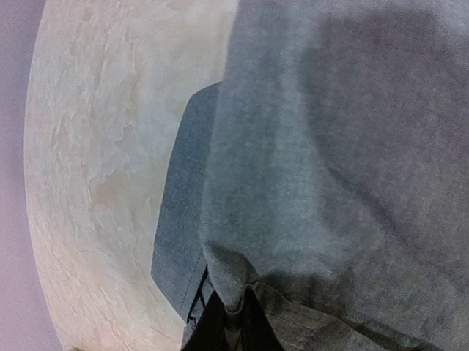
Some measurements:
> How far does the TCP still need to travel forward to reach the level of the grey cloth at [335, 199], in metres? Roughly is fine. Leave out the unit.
0.04
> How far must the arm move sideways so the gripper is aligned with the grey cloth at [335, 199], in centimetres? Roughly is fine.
right 5
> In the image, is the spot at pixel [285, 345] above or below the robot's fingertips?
below
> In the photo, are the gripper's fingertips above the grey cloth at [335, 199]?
no
